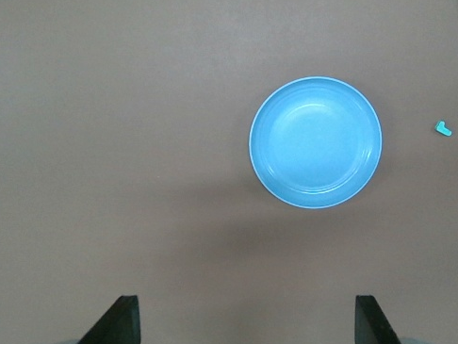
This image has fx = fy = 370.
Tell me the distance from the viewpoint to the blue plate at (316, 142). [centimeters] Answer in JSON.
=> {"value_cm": 55.9}
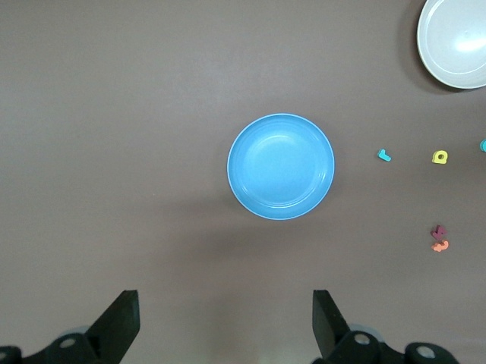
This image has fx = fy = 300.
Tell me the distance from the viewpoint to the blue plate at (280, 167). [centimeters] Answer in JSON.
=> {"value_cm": 55.7}
